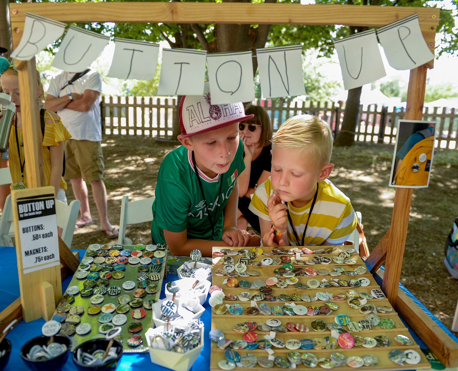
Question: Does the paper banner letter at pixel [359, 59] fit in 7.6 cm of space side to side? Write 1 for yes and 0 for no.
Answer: 0

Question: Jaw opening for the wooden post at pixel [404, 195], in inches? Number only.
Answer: 1.4

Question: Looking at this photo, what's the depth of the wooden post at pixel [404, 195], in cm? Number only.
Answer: 97.2

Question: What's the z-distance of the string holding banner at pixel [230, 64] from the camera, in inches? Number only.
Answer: 35.5

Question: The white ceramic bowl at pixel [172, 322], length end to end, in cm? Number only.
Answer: 9.5

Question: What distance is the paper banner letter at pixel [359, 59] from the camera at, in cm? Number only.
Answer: 90.4

